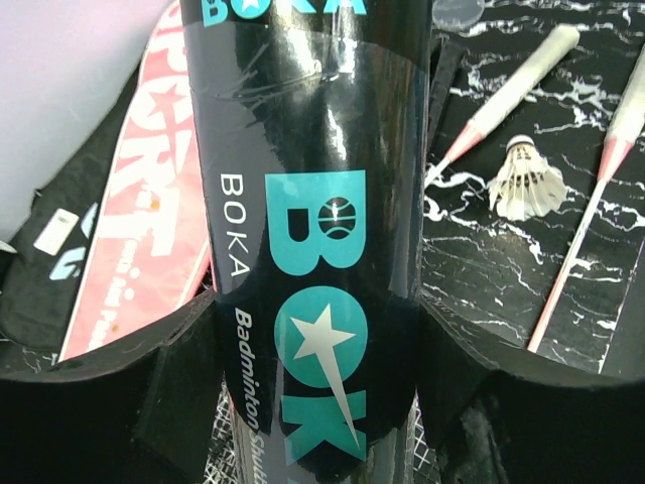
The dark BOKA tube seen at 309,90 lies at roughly 83 mm from the camera.
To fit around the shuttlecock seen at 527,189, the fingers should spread 63 mm.
